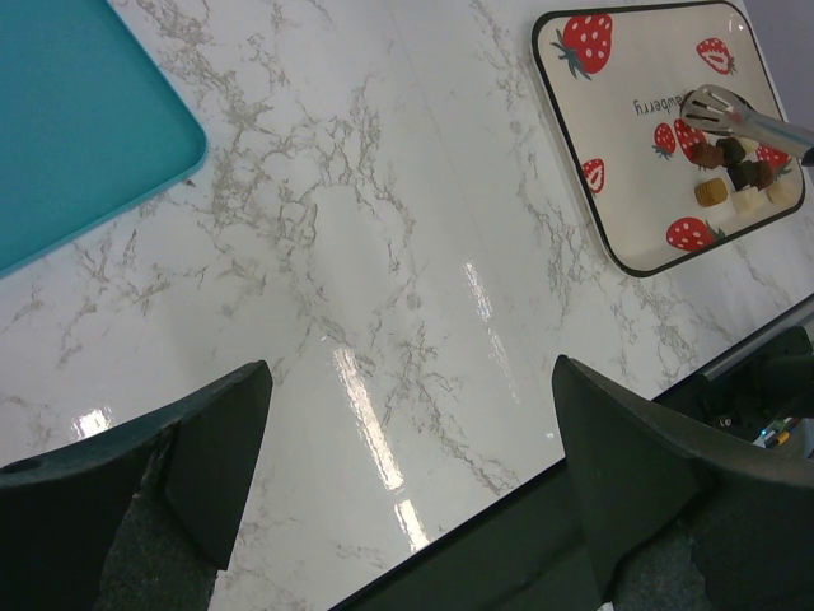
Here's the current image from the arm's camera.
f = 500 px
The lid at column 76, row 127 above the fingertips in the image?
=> yes
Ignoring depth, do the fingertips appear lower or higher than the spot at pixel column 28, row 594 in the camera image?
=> higher
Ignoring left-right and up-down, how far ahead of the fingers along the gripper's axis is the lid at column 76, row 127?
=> 20.0 cm
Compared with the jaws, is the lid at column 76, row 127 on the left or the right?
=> left
